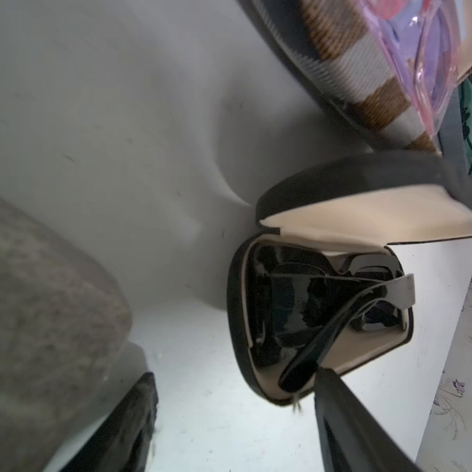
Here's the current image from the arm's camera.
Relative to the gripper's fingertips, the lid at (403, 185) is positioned 4 centimetres right, 7 centimetres up and 1 centimetre forward.
